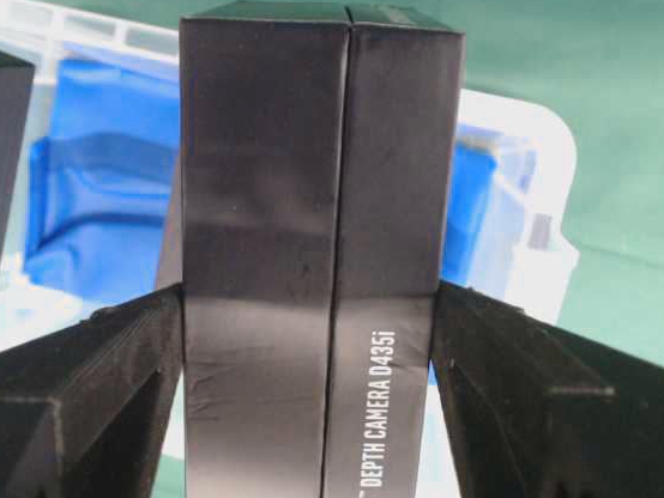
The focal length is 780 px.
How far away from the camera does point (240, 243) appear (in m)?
0.141

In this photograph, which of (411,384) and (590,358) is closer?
(590,358)

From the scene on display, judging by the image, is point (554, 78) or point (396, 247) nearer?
point (396, 247)

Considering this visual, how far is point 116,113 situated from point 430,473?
1.006 feet

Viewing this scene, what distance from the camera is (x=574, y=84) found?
471 millimetres

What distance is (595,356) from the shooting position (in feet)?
0.343

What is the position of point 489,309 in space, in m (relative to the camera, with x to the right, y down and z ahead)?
(0.026, 0.010, 0.127)

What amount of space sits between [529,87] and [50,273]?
0.340 metres

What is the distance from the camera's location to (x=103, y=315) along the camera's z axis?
12.4 cm

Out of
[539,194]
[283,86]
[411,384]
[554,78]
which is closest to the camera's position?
[283,86]

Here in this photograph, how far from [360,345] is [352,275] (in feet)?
0.051

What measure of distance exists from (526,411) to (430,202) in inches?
1.94

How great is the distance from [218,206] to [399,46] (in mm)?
42

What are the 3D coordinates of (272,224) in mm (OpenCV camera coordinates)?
(-11, -4, 140)

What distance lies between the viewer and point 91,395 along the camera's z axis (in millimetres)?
102

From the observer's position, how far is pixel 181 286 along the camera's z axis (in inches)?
5.78

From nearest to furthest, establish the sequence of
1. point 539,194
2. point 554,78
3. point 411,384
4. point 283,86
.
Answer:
point 283,86, point 411,384, point 539,194, point 554,78

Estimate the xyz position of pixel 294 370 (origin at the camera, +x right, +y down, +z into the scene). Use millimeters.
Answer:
(-7, 24, 153)

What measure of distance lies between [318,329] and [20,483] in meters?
0.076

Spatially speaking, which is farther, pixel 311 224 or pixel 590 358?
pixel 311 224

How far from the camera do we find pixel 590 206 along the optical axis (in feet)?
1.552

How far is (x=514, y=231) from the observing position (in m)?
0.359

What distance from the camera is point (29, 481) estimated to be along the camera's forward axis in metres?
0.083
